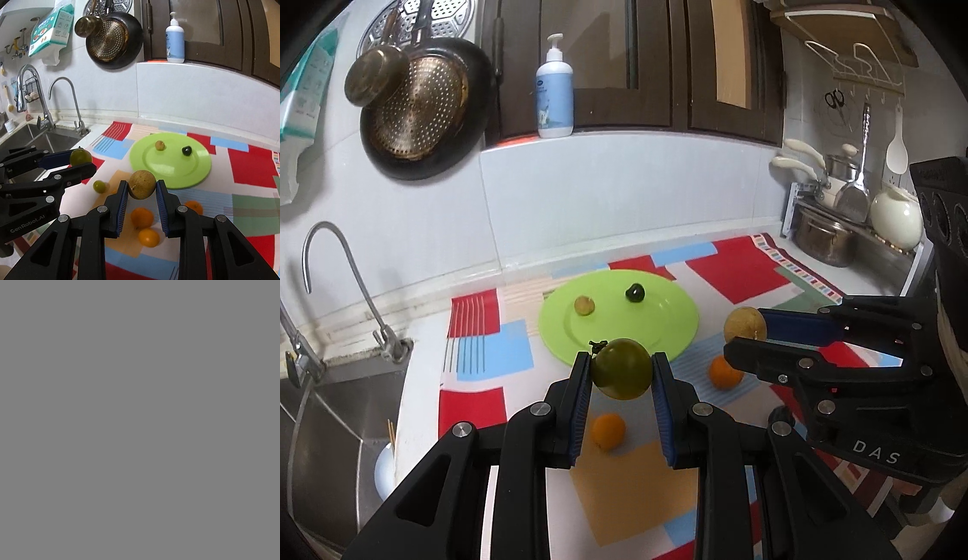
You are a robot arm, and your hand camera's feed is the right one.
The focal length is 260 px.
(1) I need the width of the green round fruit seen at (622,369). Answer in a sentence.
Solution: I'd put it at 1.0 in.
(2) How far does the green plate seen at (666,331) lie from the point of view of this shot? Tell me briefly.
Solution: About 13.7 in from the camera.
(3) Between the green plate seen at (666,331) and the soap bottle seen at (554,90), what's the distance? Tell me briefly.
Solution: Close to 15.7 in.
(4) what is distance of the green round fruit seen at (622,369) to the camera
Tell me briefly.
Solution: Close to 4.1 in.
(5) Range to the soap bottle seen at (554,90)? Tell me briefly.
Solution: Estimated at 12.2 in.
